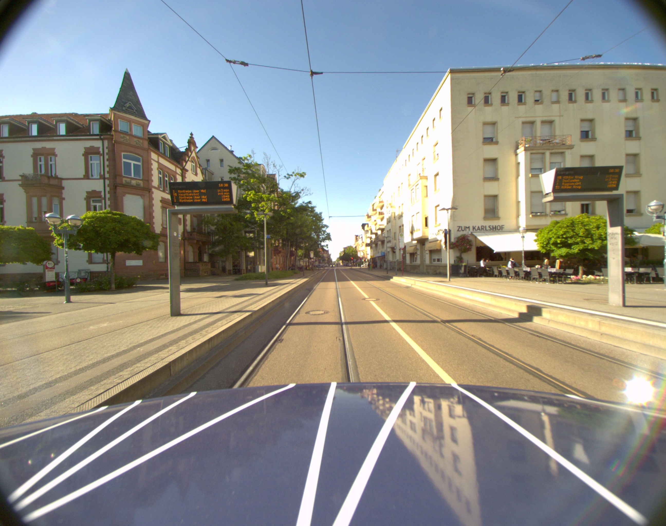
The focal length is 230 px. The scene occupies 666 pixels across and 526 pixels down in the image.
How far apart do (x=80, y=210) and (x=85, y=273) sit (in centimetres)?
590

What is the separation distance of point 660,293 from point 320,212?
5465 centimetres

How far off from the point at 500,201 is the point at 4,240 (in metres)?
36.5

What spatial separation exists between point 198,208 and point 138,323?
137 inches

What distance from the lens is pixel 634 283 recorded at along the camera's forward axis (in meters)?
12.4

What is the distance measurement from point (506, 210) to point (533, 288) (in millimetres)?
12584

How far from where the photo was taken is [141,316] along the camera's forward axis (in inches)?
287

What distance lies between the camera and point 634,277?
12.5 metres

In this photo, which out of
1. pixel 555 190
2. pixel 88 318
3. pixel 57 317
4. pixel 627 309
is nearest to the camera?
pixel 555 190

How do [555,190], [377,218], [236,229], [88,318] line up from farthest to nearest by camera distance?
[377,218] > [236,229] > [88,318] > [555,190]

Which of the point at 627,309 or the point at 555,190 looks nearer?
the point at 555,190

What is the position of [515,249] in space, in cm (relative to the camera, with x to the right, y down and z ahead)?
(1397, -126, 1802)

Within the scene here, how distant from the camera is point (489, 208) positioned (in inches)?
835

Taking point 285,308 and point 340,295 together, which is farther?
point 340,295

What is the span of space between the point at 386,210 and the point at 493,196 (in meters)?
27.3

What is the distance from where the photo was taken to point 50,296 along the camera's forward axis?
1421 cm

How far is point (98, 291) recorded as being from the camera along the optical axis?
15.2 meters

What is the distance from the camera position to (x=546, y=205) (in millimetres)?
5953

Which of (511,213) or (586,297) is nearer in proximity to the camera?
(586,297)

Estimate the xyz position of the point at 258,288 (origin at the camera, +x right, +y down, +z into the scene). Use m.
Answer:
(-4.56, 1.38, 14.15)

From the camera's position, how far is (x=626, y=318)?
17.4 ft

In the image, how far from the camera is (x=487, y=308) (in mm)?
7375

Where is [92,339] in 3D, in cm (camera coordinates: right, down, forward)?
(-513, 156, 496)
